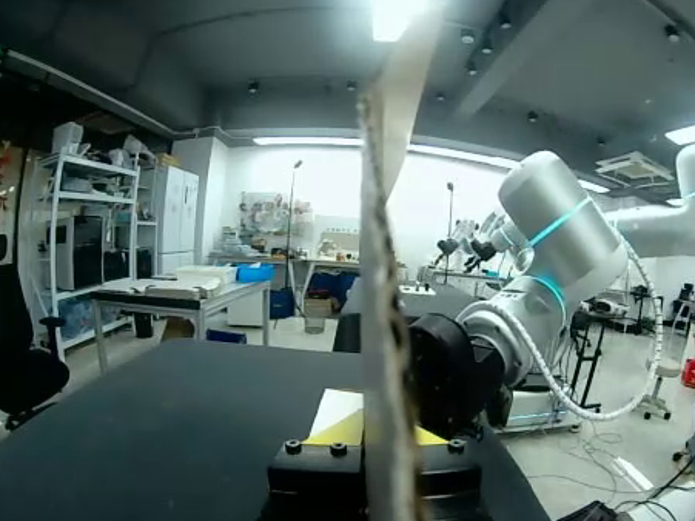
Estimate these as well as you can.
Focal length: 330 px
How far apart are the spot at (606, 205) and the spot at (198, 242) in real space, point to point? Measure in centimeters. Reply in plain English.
The spot at (606, 205) and the spot at (198, 242) sit about 663cm from each other.
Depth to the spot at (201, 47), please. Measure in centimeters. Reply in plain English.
In camera coordinates, the spot at (201, 47) has a depth of 306cm.
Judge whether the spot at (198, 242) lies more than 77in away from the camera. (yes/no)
yes
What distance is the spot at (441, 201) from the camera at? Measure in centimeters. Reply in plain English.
The spot at (441, 201) is at a depth of 472cm.
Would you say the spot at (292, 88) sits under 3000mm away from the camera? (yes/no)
no
